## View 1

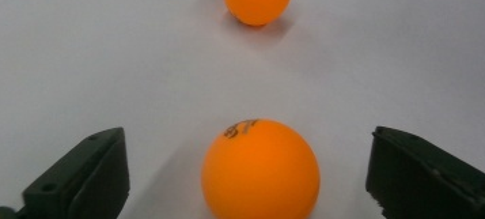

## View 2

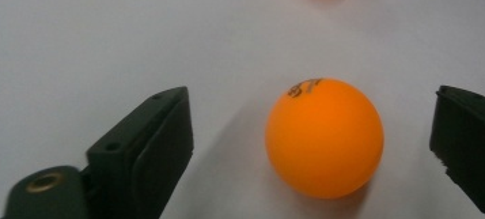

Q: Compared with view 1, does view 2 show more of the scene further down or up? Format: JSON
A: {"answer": "down"}
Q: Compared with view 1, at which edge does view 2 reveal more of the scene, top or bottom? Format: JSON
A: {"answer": "bottom"}
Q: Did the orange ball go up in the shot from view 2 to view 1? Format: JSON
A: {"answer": "no"}
